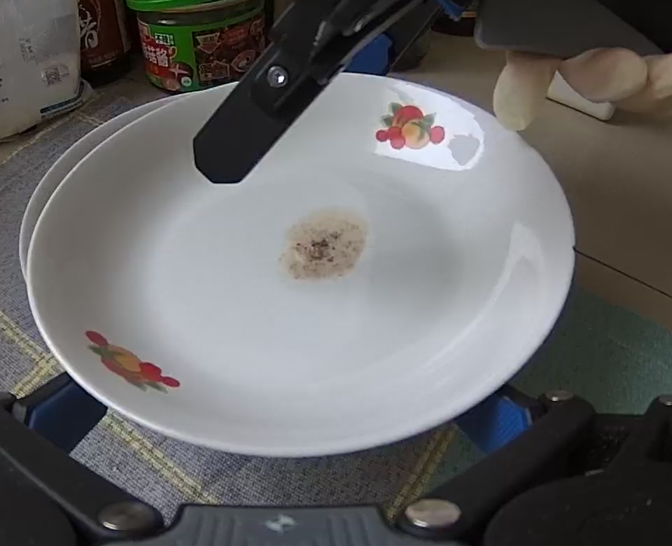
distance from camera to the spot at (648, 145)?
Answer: around 13.8 in
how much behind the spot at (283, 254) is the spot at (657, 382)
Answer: around 1.6 in
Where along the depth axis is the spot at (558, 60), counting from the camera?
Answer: around 6.2 in
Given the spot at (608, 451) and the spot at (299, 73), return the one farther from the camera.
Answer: the spot at (299, 73)
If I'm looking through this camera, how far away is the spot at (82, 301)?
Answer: around 5.5 in
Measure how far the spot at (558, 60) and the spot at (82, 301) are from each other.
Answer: around 6.7 in
